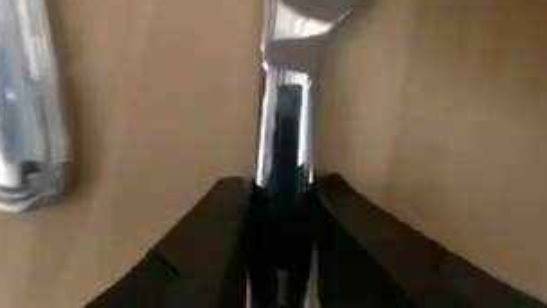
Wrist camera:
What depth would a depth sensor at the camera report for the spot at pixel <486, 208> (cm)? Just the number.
9.6

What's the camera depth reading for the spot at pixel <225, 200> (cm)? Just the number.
9.3

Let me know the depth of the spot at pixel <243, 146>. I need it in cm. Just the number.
9.7

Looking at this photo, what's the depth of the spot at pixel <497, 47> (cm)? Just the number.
9.3

